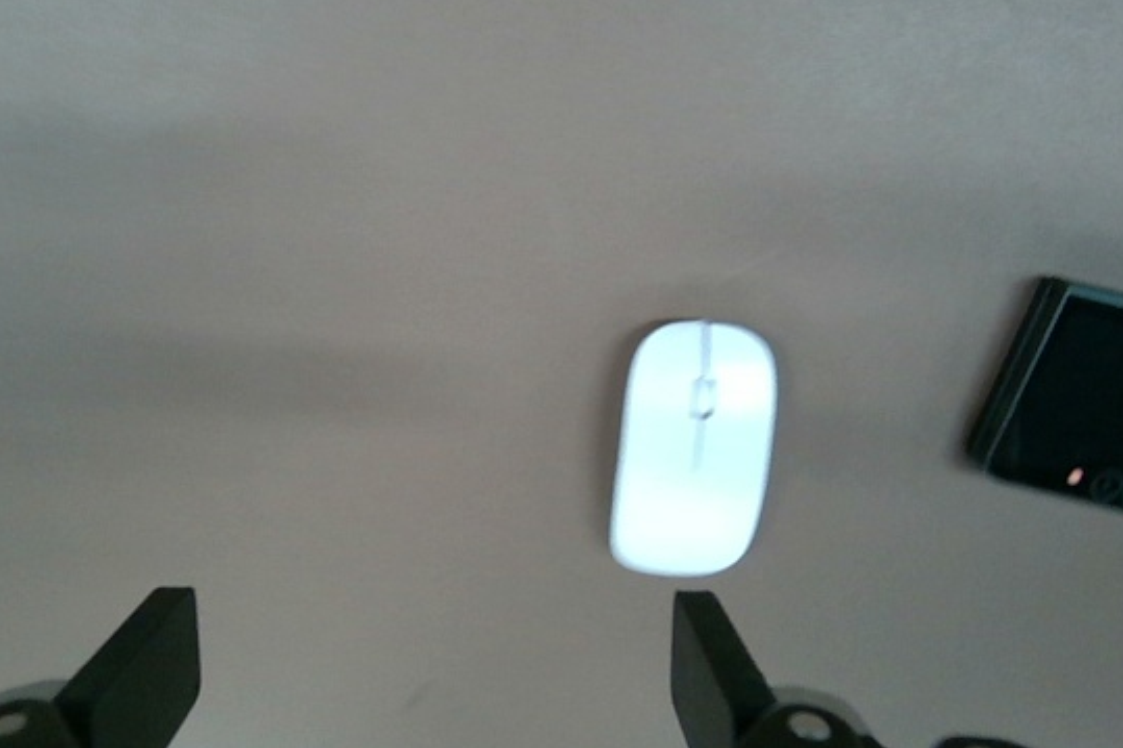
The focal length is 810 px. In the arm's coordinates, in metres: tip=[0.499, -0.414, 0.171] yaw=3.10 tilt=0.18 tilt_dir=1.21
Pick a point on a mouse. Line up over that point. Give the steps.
Mouse: at (699, 394)
Going straight down, the gripper lands at: (484, 372)
Offset right in the image ~ 0.083 m
Offset up in the image ~ -0.001 m
Image right, in the arm's axes = (cos(yaw), sin(yaw)) = (cos(3.10), sin(3.10)) = (-0.999, 0.042)
Image up, in the arm's axes = (-sin(yaw), cos(yaw)) = (-0.042, -0.999)
Move = offset right * image right + offset up * image up = 0.083 * (-0.999, 0.042) + (-0.001) * (-0.042, -0.999) = (-0.083, 0.004) m
New position = tip + move = (0.499, -0.414) + (-0.083, 0.004) = (0.416, -0.410) m
Length of the move = sqrt((-0.083)**2 + 0.004**2) = 0.083 m
Already lined up (within 0.02 m)? 0.083 >= 0.02, so no
